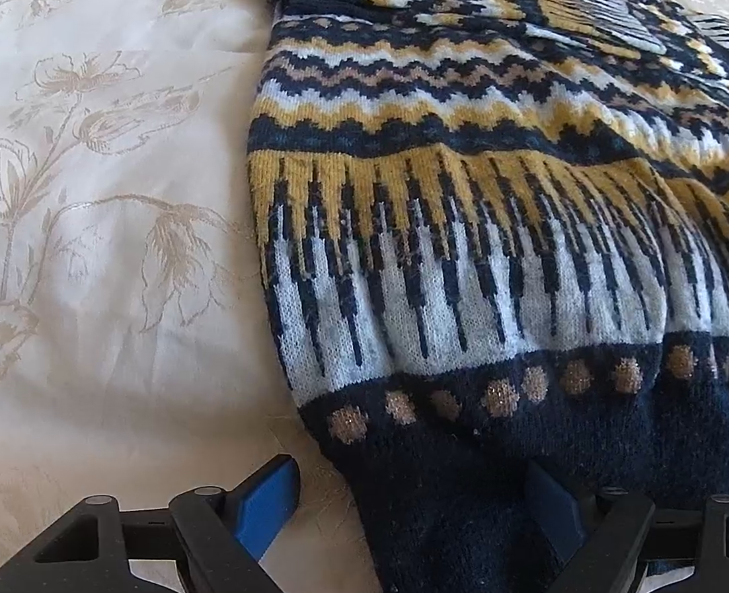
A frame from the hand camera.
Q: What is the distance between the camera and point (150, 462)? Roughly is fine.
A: 14 centimeters, roughly.
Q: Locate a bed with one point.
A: (50, 184)
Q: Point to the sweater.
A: (554, 224)
